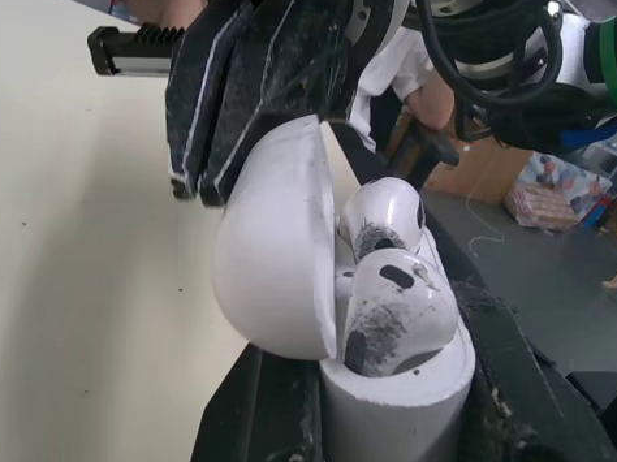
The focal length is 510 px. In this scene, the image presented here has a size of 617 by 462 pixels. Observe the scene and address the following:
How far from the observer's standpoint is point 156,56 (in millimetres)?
145

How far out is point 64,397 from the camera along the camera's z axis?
16.3 cm

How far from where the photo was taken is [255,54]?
9.5 cm

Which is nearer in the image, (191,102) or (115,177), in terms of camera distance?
(191,102)

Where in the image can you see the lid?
(272, 240)

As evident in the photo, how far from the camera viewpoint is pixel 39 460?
144 millimetres

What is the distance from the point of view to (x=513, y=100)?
237 millimetres

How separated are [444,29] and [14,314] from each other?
21.4 cm

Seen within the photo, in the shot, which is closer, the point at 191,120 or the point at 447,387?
the point at 447,387

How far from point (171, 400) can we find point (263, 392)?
130mm

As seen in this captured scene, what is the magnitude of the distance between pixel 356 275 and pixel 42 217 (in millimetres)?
204

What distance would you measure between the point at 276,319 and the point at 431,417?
0.022 meters

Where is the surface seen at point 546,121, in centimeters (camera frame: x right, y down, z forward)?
(14.0, -6.4, 29.9)

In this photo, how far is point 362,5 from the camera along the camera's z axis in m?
0.138

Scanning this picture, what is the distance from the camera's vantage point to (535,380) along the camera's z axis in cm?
6.0

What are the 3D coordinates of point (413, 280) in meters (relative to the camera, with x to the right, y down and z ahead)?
(0.013, 0.006, 0.064)

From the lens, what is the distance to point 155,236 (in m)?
0.252
